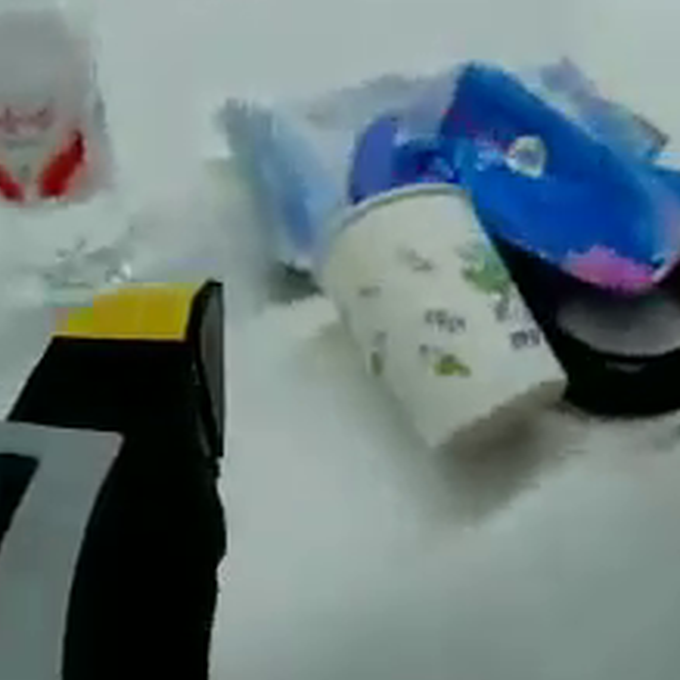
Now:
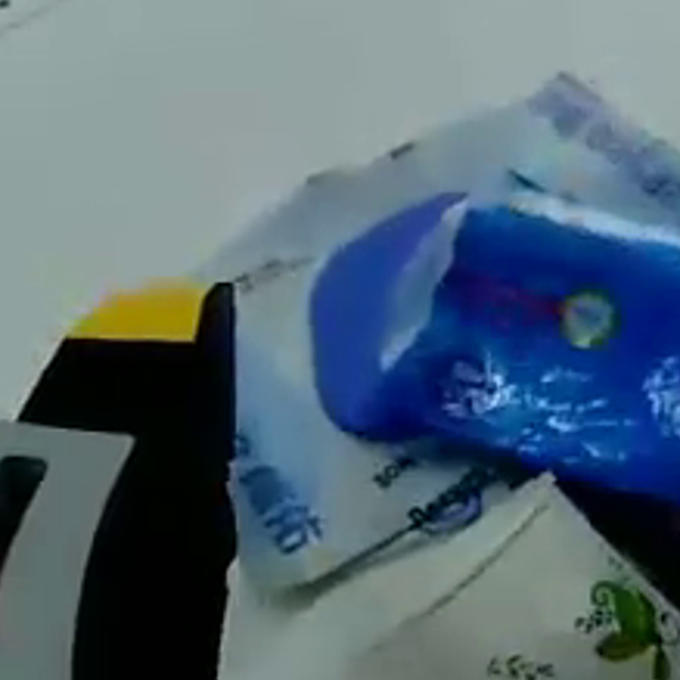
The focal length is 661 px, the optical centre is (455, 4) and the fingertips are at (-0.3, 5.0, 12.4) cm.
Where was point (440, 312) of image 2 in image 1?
[437, 133]
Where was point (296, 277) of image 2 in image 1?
[350, 123]
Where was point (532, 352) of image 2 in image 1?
[488, 163]
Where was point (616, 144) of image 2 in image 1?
[586, 99]
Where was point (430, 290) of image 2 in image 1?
[433, 123]
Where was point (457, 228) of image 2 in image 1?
[459, 78]
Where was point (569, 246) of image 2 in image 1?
[526, 106]
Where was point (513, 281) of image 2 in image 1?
[485, 120]
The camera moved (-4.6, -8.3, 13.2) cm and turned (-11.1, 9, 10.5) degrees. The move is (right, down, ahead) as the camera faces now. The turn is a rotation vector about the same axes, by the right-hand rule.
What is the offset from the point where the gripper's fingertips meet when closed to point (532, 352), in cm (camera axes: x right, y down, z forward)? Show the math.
Match in image 1: (488, 163)
Lens distortion: too large to triangulate
Depth: about 16.9 cm
Right of the camera: about 2.2 cm
Down from the camera: about 9.9 cm
Offset = (right, down, depth) - fingertips = (2.2, 9.9, 16.9) - (-0.3, 5.0, 12.4) = (2.5, 4.9, 4.5) cm
If I closed now, would that point be between the fingertips? no
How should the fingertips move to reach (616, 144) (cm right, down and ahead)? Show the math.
Match in image 1: (586, 99)
Lens distortion: small
Without the rotation = (586, 99) rotated by (11.1, -9, -10.5) degrees = (483, -45)
Disparity in y = -45 - 144 = -189 px
Pixels from centre = -45 - 4 = -49 px
Depth = (focal length * move down - pixels from centre * move ahead) / disparity = (661 * (-8.3) - (-49) * 13.2) / (-189) = (-5486.3 - (-646.8)) / (-189) = -4839.5 / (-189) = 25.6 cm
Right of the camera: about 6.5 cm
Down from the camera: about 5.6 cm
Offset = (right, down, depth) - fingertips = (6.5, 5.6, 25.6) - (-0.3, 5.0, 12.4) = (6.8, 0.6, 13.2) cm
If I closed now, would that point be between the fingertips? no
